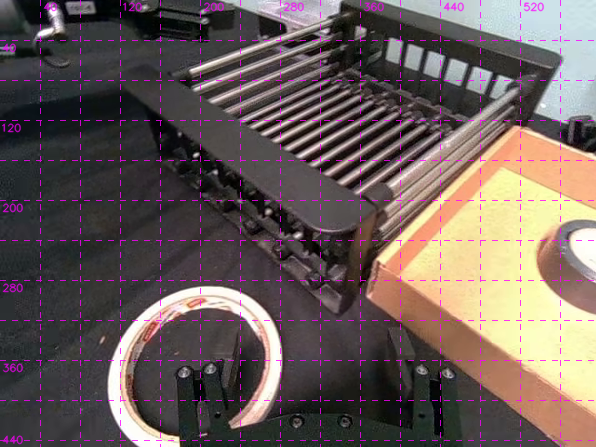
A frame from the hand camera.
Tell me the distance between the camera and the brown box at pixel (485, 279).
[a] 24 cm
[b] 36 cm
[a] 24 cm
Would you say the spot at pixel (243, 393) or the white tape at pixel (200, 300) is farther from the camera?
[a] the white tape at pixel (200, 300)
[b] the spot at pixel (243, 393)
[a] the white tape at pixel (200, 300)
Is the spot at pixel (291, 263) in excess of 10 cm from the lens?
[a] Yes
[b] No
[a] Yes
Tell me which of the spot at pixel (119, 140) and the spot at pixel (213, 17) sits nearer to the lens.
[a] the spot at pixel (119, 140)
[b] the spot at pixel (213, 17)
[b] the spot at pixel (213, 17)
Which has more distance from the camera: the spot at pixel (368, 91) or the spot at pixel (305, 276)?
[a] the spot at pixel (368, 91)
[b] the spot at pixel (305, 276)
[a] the spot at pixel (368, 91)
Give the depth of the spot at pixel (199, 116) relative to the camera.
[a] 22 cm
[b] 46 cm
[a] 22 cm
